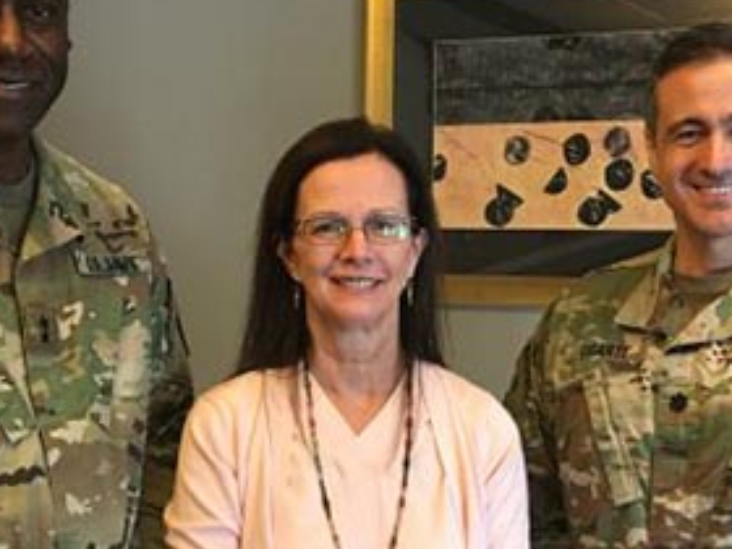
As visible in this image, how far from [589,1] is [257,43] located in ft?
2.49

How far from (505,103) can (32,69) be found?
1414 millimetres

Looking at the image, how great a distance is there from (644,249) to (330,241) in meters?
1.26

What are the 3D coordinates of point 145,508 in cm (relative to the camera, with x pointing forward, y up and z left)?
(179, -30, 29)

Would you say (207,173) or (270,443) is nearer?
(270,443)

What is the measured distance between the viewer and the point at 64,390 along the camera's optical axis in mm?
1655

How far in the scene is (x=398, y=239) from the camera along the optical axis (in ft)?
5.45

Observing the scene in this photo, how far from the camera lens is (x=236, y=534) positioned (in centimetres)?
160

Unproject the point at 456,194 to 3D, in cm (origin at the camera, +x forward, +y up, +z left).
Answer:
(292, 17, -19)

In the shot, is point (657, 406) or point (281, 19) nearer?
point (657, 406)

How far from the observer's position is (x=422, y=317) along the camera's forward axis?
177 centimetres

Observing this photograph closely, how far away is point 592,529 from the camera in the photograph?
1752 millimetres

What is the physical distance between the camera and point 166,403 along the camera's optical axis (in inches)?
72.4

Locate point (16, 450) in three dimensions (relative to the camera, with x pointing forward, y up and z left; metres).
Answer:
(1.60, -0.20, 0.40)

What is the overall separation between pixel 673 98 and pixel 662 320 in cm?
28

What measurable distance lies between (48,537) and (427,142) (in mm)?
1531

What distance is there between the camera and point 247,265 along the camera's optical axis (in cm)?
317

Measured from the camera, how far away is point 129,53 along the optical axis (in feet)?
10.8

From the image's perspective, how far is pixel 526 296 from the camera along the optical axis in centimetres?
286

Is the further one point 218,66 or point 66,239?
point 218,66

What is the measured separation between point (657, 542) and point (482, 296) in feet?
4.07
